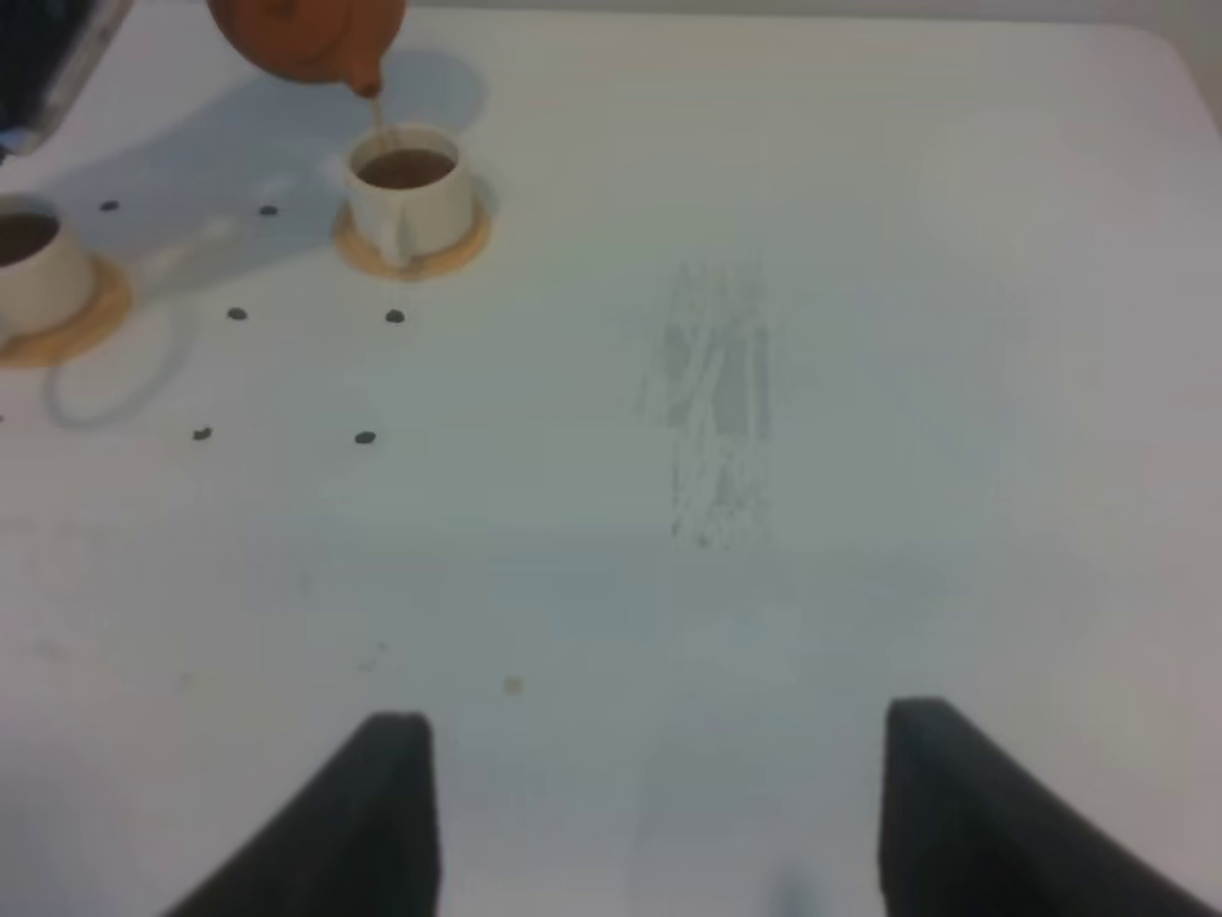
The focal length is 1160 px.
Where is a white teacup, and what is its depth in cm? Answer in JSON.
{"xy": [409, 224], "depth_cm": 51.5}
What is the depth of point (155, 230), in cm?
55.8
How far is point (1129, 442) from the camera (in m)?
0.466
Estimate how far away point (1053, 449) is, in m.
0.463
